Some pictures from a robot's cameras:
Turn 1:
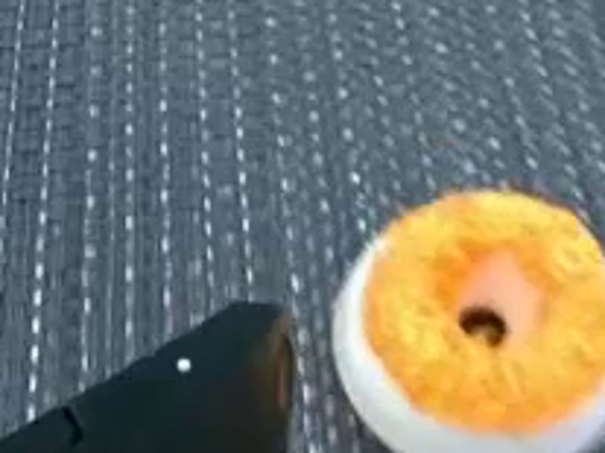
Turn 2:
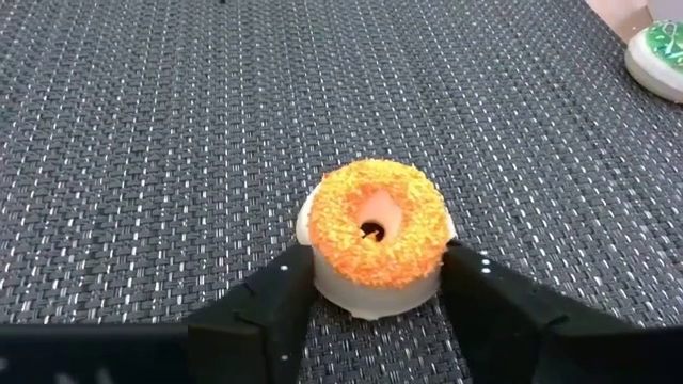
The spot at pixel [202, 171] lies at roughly 5.0 inches from the camera.
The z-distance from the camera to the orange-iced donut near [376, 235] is 4.0 inches.
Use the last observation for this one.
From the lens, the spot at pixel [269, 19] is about 7.1 inches away.
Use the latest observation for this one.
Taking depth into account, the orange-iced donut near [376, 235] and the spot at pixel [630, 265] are 3.7 inches apart.
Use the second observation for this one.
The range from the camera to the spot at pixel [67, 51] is 6.2 inches.
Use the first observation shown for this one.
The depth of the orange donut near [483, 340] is 5.9 inches.
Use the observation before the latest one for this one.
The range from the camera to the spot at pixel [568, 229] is 6.1 inches.
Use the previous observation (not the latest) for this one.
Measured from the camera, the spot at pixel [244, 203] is 7.2 inches away.
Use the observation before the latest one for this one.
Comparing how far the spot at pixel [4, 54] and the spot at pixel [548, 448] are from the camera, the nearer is the spot at pixel [548, 448].
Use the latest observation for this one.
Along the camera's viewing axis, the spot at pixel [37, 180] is 4.8 inches out.
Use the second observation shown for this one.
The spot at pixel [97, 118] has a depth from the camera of 5.4 inches.
